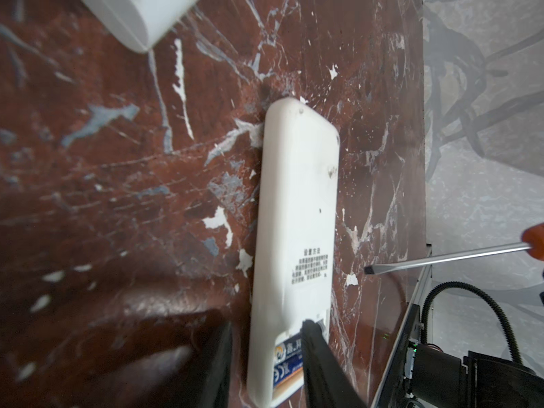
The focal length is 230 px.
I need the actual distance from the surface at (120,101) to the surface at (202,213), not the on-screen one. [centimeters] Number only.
4.2
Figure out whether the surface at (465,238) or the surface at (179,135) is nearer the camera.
surface at (179,135)
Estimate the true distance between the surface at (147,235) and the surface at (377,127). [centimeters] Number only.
24.6
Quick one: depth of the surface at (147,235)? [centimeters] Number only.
7.3
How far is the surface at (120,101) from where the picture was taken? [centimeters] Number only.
6.7
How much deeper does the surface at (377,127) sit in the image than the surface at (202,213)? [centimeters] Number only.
15.9
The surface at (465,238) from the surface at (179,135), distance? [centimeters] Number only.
64.8
